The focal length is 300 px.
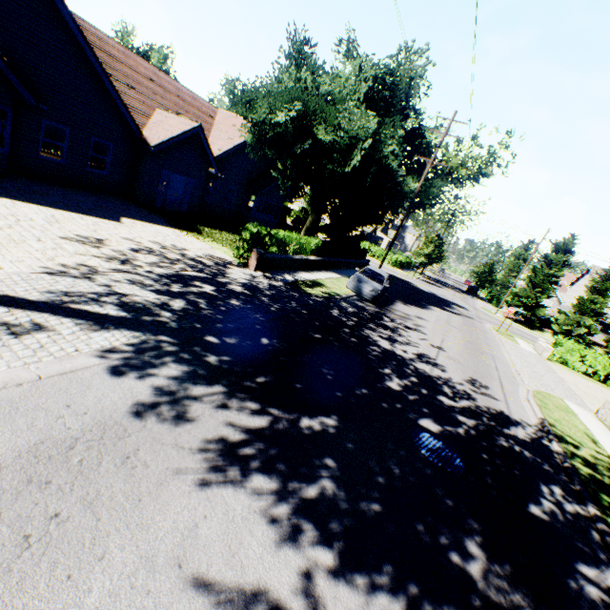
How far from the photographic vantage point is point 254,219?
2673cm

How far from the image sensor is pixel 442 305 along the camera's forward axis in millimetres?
28359

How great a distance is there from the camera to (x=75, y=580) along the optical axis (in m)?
2.62

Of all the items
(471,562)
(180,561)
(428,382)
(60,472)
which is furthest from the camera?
(428,382)

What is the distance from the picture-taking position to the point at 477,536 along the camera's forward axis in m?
4.81

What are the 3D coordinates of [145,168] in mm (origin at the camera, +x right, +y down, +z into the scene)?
(-8898, -7623, 17000)

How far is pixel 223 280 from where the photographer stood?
36.1 feet

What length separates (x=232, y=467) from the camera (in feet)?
13.8

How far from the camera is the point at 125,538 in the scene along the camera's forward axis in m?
3.02

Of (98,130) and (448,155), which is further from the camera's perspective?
(448,155)

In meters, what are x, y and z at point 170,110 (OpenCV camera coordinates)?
(-8.76, -12.66, 19.81)

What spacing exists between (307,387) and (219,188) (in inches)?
815

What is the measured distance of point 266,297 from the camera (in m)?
11.1

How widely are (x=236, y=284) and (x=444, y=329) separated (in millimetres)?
13474

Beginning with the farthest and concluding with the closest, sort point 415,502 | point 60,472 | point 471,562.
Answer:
1. point 415,502
2. point 471,562
3. point 60,472

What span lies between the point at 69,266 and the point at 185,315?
10.5ft

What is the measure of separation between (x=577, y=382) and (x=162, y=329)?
970 inches

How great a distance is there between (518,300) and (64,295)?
4718 centimetres

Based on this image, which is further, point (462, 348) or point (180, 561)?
point (462, 348)

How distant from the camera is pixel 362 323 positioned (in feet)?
42.5

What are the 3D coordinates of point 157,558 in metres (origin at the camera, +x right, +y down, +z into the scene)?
(-1.44, 2.47, 2.98)

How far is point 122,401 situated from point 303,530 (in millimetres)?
3091

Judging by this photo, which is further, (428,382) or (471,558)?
(428,382)
